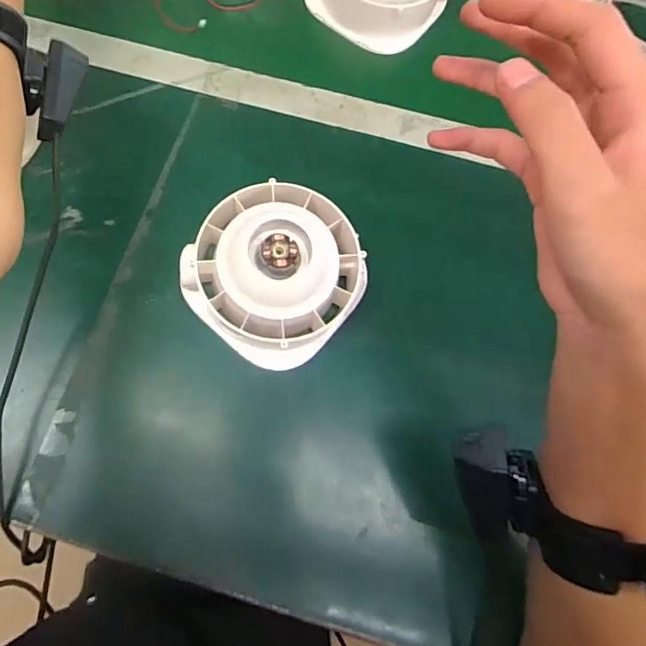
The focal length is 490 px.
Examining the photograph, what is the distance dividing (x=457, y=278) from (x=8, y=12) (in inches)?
15.52

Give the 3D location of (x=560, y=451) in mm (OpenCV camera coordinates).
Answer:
(117, 61, 286)

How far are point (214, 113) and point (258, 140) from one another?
5.1cm

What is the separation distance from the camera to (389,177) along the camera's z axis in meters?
0.456

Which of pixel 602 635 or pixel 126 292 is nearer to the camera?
pixel 602 635

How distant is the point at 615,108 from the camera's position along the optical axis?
0.198 meters

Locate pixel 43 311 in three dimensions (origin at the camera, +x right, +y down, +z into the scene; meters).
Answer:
(-0.233, -0.010, 0.385)

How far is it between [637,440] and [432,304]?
0.216 meters

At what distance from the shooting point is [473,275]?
439mm

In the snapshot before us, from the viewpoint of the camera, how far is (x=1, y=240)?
0.238 m

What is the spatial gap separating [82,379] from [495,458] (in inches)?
11.89

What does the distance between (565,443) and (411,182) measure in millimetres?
253

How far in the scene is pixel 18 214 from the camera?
10.09 inches

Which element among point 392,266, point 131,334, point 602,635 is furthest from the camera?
point 392,266

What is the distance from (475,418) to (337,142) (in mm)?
272

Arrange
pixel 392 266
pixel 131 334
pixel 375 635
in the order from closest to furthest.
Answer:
pixel 375 635
pixel 131 334
pixel 392 266

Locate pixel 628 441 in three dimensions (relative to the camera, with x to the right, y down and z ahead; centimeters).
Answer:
(13.5, 4.9, 25.7)

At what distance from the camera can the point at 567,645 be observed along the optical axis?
32.7 cm

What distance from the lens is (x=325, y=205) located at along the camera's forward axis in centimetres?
39.6

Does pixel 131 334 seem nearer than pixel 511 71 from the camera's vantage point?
No

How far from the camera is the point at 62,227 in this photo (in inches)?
15.47

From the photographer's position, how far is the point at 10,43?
26.1 centimetres

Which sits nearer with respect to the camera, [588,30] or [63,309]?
[588,30]
